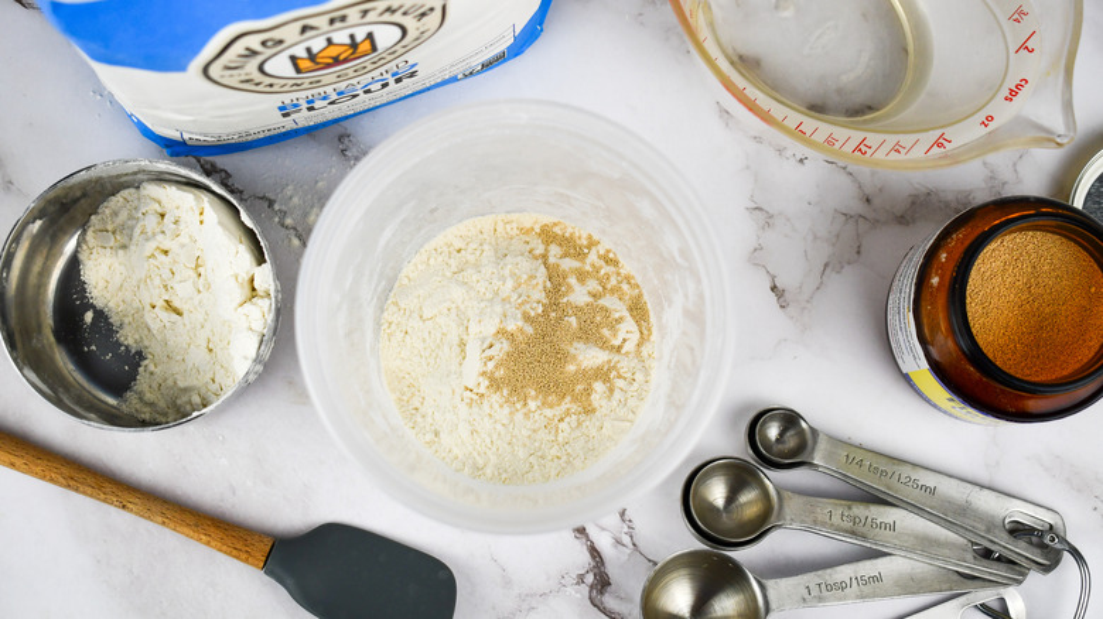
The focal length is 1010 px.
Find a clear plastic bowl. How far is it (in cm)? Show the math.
Position in the image: (487, 185)
Endpoints: (300, 291), (724, 300)
Apparent span = sqrt((724 - 300)**2 + (300 - 291)**2) = 424 px
True span ~ 14.6 cm
Depth = focal length * true span / apparent span = 1010 * 14.6 / 424 = 34.8 cm
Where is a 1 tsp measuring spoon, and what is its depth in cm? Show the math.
Position in the image: (767, 506)
Endpoints: (682, 489), (1027, 571)
Apparent span = sqrt((1027 - 682)**2 + (571 - 489)**2) = 355 px
True span ~ 12.8 cm
Depth = focal length * true span / apparent span = 1010 * 12.8 / 355 = 36.4 cm
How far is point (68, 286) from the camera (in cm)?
36.5
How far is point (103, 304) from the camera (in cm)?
36.2
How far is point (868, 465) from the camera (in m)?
0.368
